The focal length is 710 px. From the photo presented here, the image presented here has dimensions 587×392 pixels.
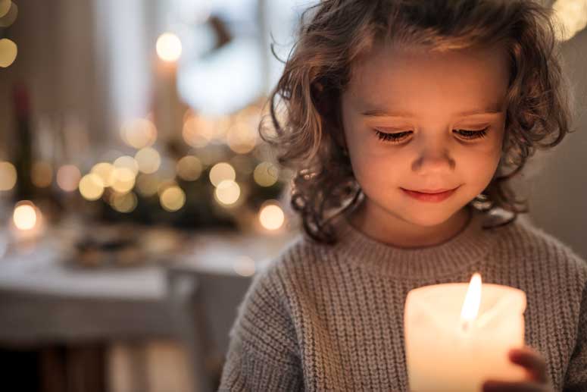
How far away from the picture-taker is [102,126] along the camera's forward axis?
4.13 metres

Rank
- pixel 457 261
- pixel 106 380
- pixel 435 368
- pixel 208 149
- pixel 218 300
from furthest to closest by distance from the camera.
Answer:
1. pixel 208 149
2. pixel 106 380
3. pixel 218 300
4. pixel 457 261
5. pixel 435 368

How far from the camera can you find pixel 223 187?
7.13 feet

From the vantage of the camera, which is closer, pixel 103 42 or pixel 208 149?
pixel 208 149

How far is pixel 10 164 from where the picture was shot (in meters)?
2.65

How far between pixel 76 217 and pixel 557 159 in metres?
1.76

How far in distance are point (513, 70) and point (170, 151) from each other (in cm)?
170

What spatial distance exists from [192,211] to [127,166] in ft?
2.39

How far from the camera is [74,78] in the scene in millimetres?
4105

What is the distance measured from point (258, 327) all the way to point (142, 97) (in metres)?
3.36

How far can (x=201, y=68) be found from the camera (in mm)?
4078

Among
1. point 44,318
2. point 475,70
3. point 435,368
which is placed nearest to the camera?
point 435,368

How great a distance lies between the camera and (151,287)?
5.41 feet

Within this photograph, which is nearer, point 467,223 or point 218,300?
point 467,223

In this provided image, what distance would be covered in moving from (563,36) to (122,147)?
10.6 ft

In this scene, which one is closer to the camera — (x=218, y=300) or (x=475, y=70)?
(x=475, y=70)

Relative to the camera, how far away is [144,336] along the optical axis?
5.42 feet

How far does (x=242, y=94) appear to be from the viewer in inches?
161

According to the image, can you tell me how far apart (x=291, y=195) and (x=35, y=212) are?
1.40m

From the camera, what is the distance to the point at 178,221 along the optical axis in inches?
84.4

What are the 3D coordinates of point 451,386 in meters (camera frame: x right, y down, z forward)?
(0.13, 0.15, 0.57)

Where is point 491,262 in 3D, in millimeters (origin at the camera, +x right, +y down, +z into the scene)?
(259, 87, 936)

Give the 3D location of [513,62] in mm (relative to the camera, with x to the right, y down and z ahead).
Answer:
(257, -156, 835)
